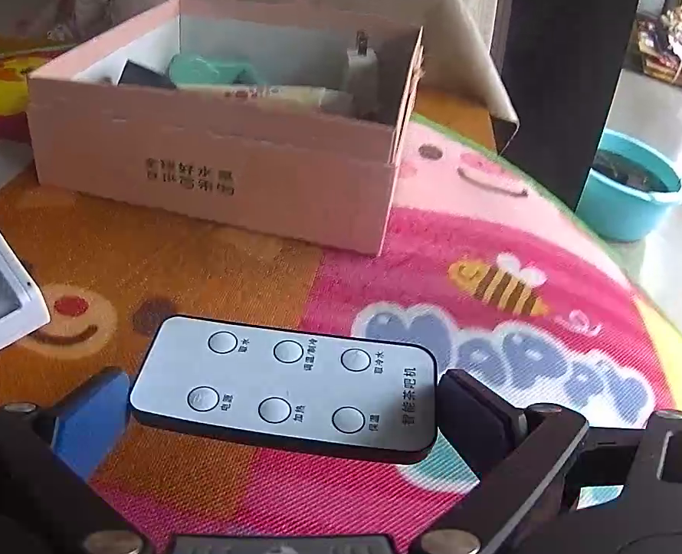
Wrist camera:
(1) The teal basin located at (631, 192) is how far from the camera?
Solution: 117.7 cm.
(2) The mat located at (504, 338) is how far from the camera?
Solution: 24.1 cm.
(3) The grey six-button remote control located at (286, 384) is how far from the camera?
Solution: 12.7 cm.
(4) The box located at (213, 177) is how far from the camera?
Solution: 26.4 cm.
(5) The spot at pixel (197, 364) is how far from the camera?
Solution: 13.0 cm.
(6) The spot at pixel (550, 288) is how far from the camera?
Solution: 27.4 cm.
